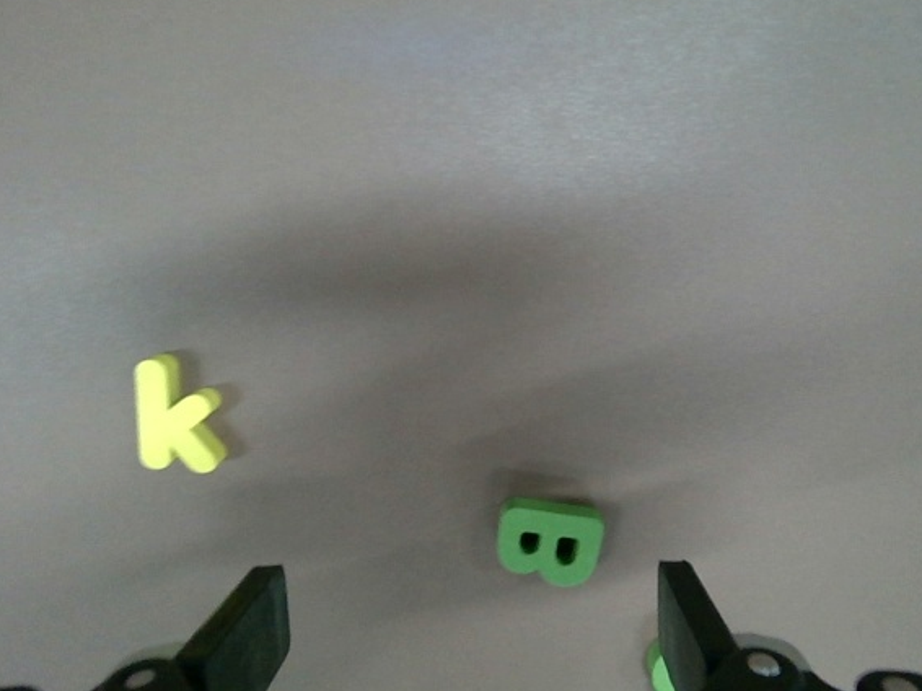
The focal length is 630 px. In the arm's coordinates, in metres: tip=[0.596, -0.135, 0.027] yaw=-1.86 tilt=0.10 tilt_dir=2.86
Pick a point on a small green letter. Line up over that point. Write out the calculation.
Small green letter: pixel (546, 536)
Where the gripper would land: (478, 511)
Error right in the picture: about 0.021 m
Error up in the picture: about -0.005 m
Picture right, in the arm's axes = (cos(yaw), sin(yaw)) = (cos(-1.86), sin(-1.86)) = (-0.285, -0.958)
Picture up, in the arm's axes = (-sin(yaw), cos(yaw)) = (0.958, -0.285)
Move = error right * picture right + error up * picture up = 0.021 * (-0.285, -0.958) + (-0.005) * (0.958, -0.285) = (-0.011, -0.019) m
Target = tip + move = (0.596, -0.135) + (-0.011, -0.019) = (0.585, -0.154) m
Length of the move = sqrt((-0.011)^2 + (-0.019)^2) = 0.022 m
Lined up before moving (within 0.02 m)? 0.022 >= 0.02, so no
